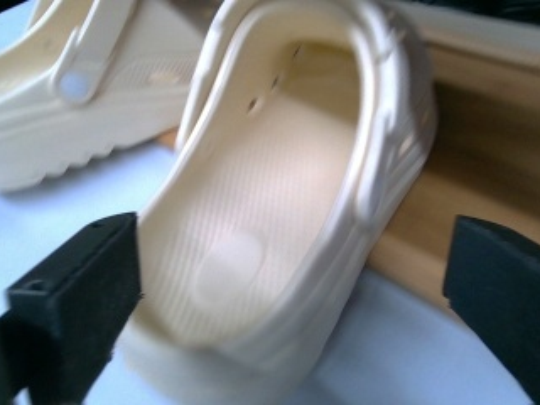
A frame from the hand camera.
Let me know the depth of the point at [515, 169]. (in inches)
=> Around 8.5 in.
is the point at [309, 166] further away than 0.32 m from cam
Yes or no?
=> no
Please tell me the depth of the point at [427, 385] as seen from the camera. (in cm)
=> The depth is 15.9 cm.
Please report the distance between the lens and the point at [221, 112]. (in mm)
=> It's roughly 217 mm from the lens.
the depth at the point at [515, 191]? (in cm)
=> Looks like 20.7 cm.
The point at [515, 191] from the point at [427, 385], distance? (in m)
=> Estimated: 0.119 m.
